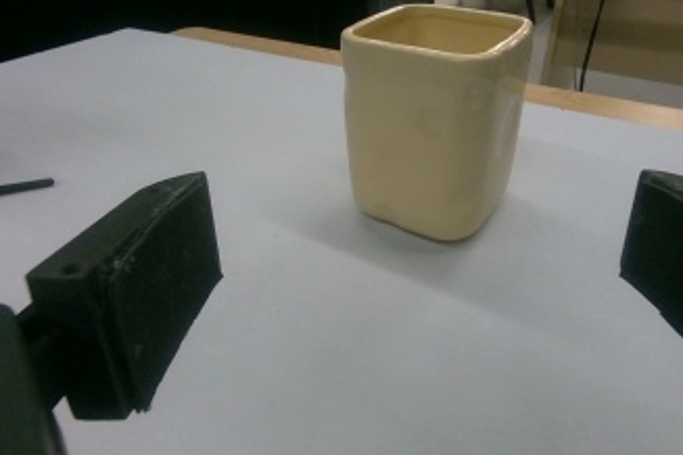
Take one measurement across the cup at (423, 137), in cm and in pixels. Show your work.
True span ~ 13.3 cm
Endpoints: (411, 229), (441, 6)
Span in the image = sqrt((441 - 411)**2 + (229 - 6)**2) = 225 px
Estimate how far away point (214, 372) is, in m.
0.199
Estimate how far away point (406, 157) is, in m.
0.235
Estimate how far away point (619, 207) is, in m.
0.290
